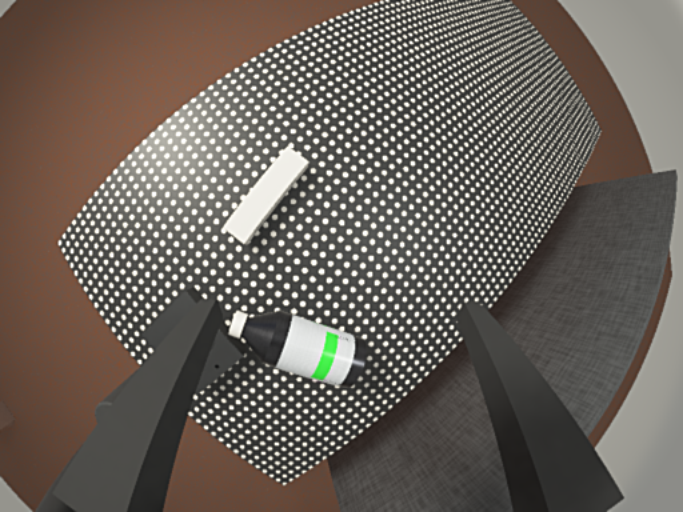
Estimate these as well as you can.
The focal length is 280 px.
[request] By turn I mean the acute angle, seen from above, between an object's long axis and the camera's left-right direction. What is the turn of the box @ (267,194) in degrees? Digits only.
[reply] 53
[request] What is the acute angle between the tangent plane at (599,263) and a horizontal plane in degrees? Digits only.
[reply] 90
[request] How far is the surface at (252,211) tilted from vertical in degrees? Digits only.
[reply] 90
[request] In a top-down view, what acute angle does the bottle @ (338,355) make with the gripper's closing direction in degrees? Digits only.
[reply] 21
